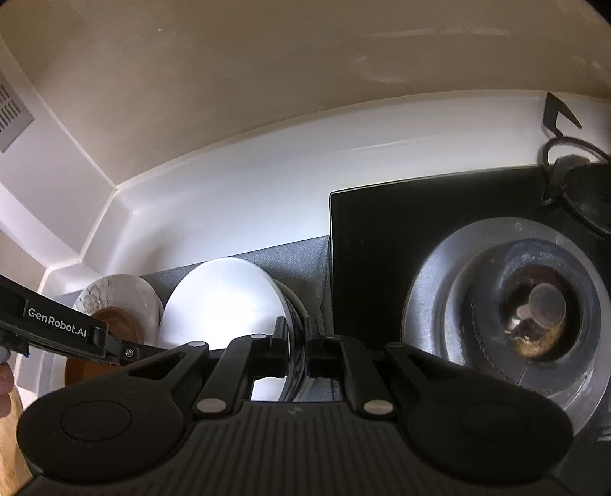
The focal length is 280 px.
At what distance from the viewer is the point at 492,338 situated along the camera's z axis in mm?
138

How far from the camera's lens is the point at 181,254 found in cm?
33.4

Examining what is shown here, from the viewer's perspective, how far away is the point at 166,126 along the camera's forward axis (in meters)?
0.329

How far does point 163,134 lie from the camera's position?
33.9 centimetres

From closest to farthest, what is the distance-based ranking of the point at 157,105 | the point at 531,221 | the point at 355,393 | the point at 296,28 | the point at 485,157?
the point at 355,393
the point at 531,221
the point at 296,28
the point at 485,157
the point at 157,105

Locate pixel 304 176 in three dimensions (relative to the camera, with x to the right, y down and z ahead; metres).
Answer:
(0.010, -0.095, 0.336)

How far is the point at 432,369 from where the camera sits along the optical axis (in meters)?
0.070

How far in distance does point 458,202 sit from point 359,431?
0.842ft

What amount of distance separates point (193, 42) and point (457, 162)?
0.324 m

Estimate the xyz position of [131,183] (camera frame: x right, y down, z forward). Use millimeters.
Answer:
(-272, -118, 406)

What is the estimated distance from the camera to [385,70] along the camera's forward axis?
259 mm

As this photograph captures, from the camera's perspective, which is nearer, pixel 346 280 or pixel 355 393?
pixel 355 393

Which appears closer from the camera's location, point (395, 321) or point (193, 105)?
point (395, 321)

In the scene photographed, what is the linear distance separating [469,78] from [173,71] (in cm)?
35.3

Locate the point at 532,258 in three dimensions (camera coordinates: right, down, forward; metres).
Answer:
(0.167, 0.003, 0.150)

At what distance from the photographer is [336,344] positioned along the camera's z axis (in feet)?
0.317

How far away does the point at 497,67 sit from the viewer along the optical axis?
0.722 ft

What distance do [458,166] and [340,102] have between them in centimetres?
15.5

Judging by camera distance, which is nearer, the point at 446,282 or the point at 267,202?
the point at 446,282

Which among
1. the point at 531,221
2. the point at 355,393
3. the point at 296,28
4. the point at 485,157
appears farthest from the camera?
the point at 485,157

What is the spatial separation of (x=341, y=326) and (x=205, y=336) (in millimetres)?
104

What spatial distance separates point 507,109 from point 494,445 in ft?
1.254

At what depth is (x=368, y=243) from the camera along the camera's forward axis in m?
0.252
